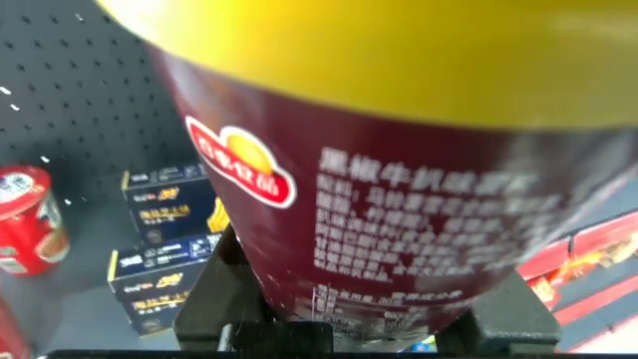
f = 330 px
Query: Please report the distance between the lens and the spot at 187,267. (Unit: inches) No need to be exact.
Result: 11 inches
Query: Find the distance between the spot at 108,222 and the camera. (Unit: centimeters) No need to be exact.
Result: 43 centimeters
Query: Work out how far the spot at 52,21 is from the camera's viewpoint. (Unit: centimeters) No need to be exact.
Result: 31 centimeters
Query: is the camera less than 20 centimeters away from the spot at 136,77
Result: no
